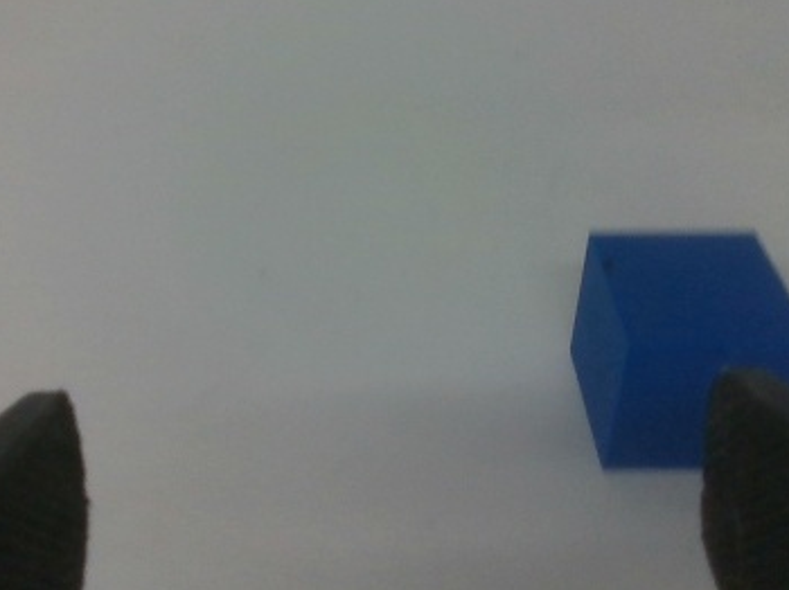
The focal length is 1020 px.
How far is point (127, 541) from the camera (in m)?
0.277
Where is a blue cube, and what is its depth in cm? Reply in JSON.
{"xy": [688, 314], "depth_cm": 27.6}
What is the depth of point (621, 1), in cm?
57.5
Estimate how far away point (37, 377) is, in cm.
32.9
